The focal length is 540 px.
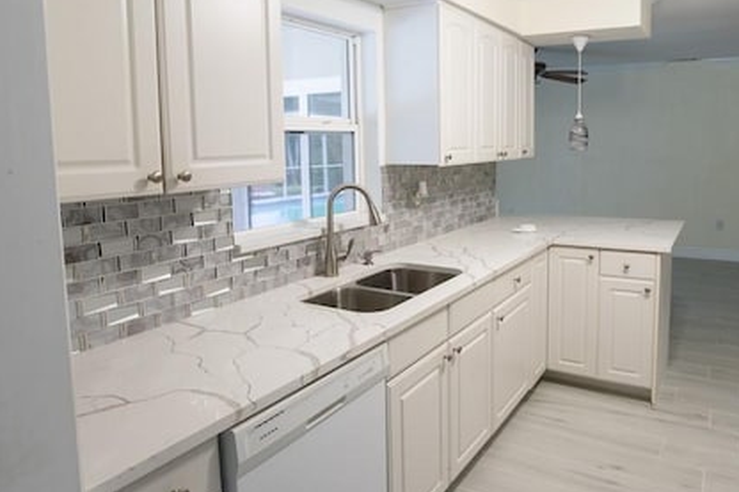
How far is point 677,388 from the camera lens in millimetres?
3059

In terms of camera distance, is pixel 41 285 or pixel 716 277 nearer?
pixel 41 285

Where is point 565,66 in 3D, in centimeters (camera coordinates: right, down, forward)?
(233, -213, 602)

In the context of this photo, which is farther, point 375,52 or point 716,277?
point 716,277

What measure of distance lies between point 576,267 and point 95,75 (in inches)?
100

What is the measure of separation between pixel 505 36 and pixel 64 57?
257 centimetres

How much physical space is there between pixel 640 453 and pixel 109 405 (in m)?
2.28

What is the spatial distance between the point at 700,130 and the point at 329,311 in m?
5.79

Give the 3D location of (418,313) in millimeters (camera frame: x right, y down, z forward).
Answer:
(174, 225, 1864)

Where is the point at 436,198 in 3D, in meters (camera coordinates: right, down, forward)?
(0.41, -0.29, 3.23)

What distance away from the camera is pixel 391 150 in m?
2.76

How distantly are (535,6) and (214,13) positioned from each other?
2.42m

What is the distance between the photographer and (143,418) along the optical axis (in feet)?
4.08

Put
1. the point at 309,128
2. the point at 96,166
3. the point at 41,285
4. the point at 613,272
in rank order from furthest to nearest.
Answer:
the point at 613,272, the point at 309,128, the point at 96,166, the point at 41,285

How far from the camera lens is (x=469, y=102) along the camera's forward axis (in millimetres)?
2848

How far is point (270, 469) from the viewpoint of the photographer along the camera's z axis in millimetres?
1376

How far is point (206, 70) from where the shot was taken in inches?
59.3

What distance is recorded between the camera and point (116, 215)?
65.6 inches

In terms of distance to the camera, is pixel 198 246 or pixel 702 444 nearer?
pixel 198 246

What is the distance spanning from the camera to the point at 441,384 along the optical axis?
209 centimetres

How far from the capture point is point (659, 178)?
6136 millimetres

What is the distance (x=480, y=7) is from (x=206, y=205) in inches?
71.6

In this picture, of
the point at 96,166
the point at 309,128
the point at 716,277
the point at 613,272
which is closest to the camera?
the point at 96,166
